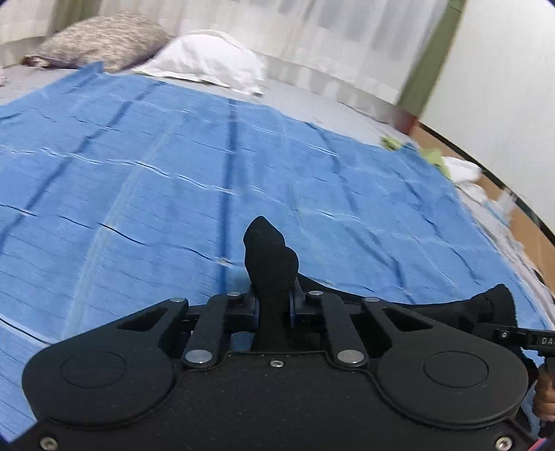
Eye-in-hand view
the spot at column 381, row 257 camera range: 29.8 cm
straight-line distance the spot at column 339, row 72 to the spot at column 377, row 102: 36.1 cm
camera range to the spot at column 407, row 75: 136.9 cm
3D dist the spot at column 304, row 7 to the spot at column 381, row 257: 146.1 cm
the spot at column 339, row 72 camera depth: 138.5 cm
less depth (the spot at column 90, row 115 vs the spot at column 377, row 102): the spot at column 90, row 115
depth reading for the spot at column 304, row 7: 109.2 cm
